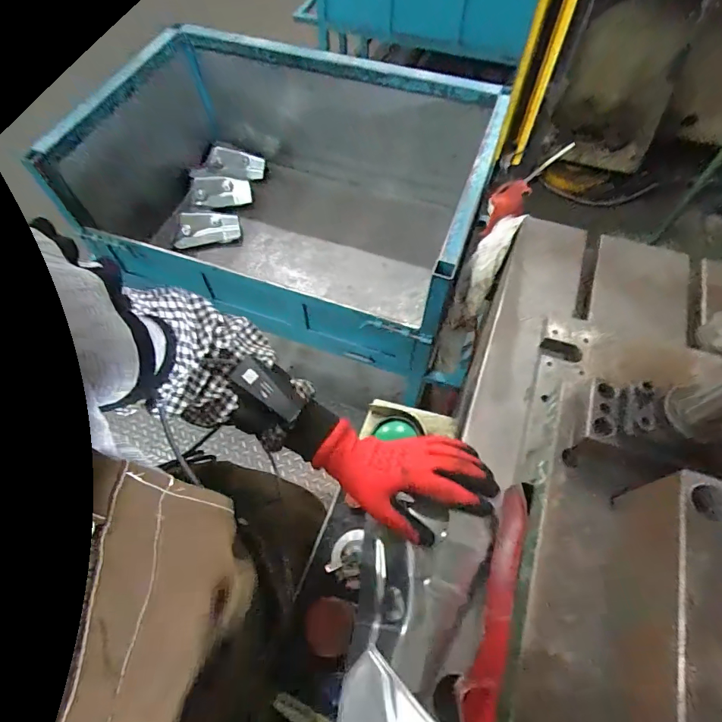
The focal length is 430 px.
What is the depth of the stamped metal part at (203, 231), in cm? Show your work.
Edges: (175, 239), (242, 235)
Real size ≈ 21.2 cm
Apparent size = sqrt((242 - 175)^2 + (239 - 235)^2) = 67 px
Distance = focal length * real size / apparent size = 430 * 21.2 / 67 = 136.1 cm
